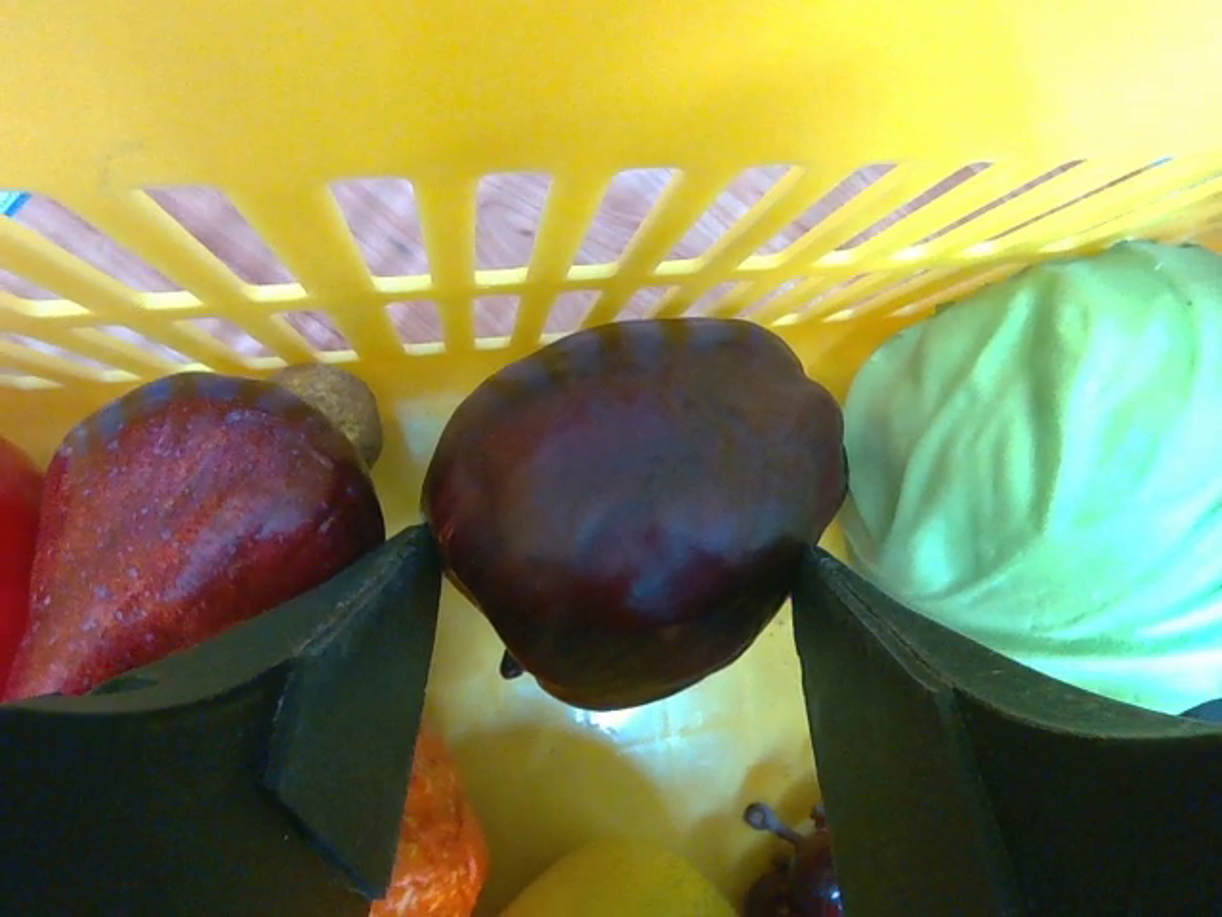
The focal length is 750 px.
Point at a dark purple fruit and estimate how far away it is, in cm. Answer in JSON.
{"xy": [631, 491], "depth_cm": 11.4}
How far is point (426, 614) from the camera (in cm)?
13.4
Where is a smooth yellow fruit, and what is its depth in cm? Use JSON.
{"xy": [608, 877], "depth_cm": 15.2}
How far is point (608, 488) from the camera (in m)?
0.114
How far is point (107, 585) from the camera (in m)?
0.108
